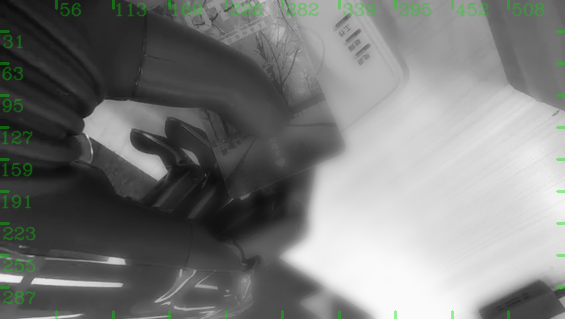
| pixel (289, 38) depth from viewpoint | 120 millimetres. |
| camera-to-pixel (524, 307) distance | 286 millimetres. |
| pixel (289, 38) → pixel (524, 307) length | 352 millimetres. |
